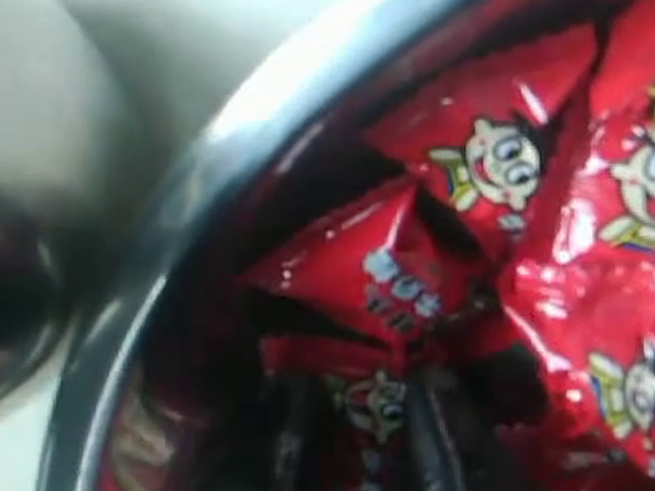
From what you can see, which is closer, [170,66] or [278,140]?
[278,140]

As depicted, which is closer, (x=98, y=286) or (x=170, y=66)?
(x=98, y=286)

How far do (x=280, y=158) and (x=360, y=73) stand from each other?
0.048 ft

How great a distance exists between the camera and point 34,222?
0.10 m

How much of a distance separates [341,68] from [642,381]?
4.9 centimetres

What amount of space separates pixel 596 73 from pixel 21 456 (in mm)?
139

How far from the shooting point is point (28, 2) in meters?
0.11

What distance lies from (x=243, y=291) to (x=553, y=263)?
43 mm

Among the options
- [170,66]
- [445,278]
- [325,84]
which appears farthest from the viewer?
[170,66]

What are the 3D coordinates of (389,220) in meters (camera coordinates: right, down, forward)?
(0.008, -0.003, 0.104)

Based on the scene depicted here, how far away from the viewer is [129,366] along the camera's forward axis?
10.7 cm

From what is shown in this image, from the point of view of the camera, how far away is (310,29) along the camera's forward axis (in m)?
0.09

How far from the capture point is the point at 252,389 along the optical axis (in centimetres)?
12.5

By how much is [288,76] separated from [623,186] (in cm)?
4.3

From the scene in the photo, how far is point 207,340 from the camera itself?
11.6cm

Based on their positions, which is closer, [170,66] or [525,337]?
[525,337]

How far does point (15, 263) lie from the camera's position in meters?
0.10

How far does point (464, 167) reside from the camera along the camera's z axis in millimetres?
99

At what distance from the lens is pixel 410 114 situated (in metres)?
0.10

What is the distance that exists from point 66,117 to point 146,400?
4.0 cm

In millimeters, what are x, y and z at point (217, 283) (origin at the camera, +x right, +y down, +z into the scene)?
(-15, 5, 107)

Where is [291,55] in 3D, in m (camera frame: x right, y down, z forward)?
(-0.004, -0.021, 0.088)

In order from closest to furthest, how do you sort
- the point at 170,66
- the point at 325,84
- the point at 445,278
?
the point at 325,84, the point at 445,278, the point at 170,66
